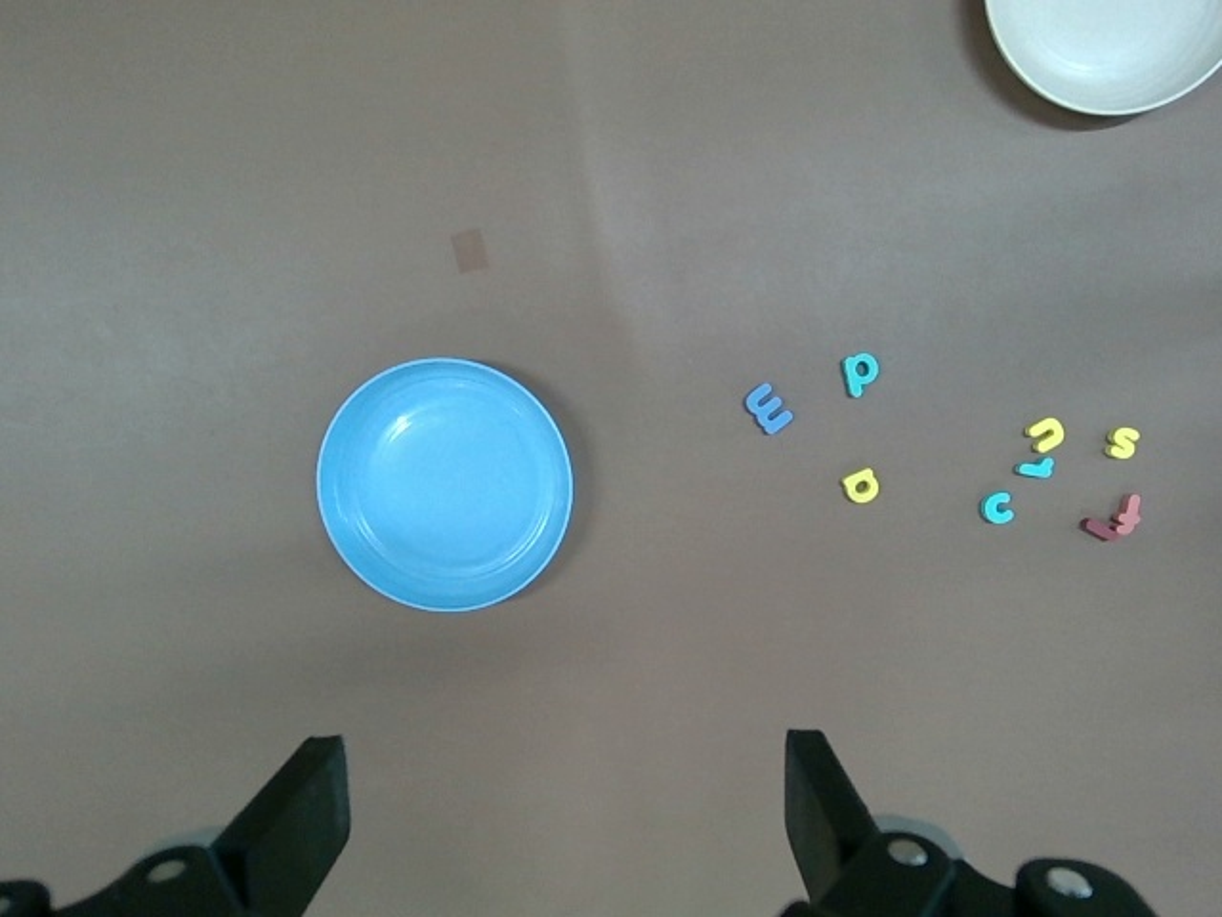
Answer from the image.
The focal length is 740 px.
The blue plate at (443, 459) has a width of 19.7 cm.
